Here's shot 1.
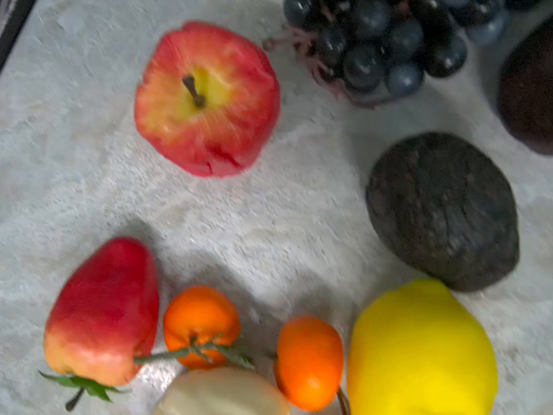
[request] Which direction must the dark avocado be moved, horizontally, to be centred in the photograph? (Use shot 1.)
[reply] left
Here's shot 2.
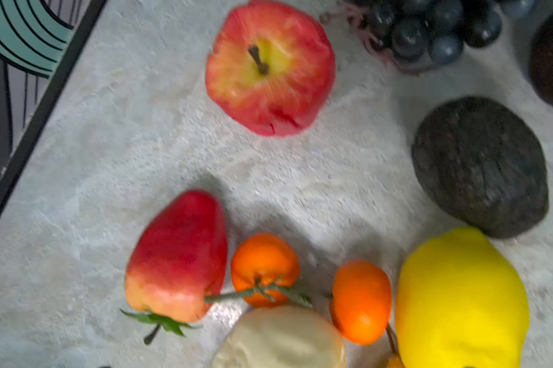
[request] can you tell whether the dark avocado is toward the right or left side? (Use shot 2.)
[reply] right
